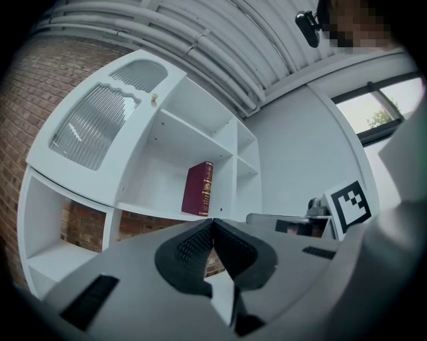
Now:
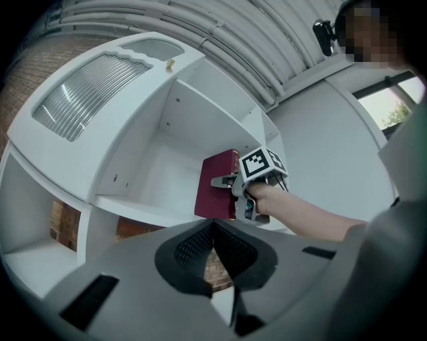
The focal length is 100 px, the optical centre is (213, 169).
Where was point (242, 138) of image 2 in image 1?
[216, 150]
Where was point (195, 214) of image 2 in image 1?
[182, 211]
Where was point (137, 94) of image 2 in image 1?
[134, 133]
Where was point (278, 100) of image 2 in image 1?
[259, 105]
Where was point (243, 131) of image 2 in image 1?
[216, 145]
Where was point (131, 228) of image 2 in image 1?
[130, 225]
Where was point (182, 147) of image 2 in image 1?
[168, 157]
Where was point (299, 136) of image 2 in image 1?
[277, 140]
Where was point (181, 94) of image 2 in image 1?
[165, 120]
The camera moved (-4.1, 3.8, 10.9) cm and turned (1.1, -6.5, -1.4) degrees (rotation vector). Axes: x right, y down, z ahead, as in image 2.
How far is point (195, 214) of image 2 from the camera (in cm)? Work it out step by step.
In image 1: (182, 211)
Lens distortion: small
Without the rotation = (182, 211) rotated by (-1.1, 6.5, 1.4) degrees = (193, 211)
Parallax in y = 211 - 214 = -3 px, too small to triangulate
Depth ≈ 37.3 cm
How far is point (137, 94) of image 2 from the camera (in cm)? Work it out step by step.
In image 1: (134, 133)
Lens distortion: too large to triangulate
Depth ≈ 12.8 cm
